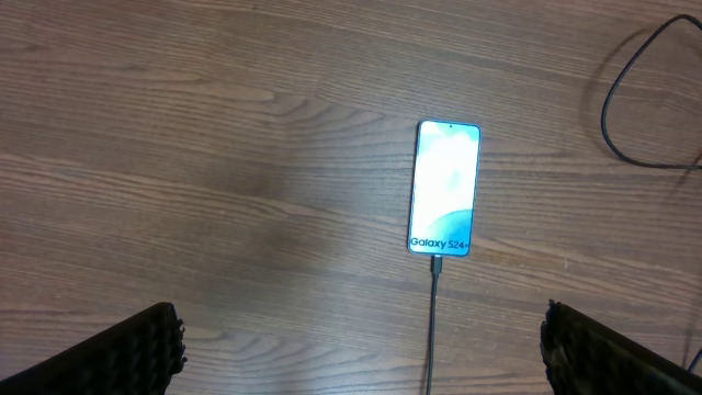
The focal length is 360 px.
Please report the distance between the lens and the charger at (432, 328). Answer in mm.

The charger at (432, 328) sits about 431 mm away.

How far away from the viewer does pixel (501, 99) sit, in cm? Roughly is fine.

It's roughly 43 cm from the lens.

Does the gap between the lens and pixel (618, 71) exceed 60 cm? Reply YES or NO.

NO

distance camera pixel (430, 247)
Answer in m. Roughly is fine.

Approximately 0.42 m.

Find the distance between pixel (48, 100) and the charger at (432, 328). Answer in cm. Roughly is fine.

I'd say 51 cm.

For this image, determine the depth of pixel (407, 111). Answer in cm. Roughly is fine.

Depth: 42 cm.

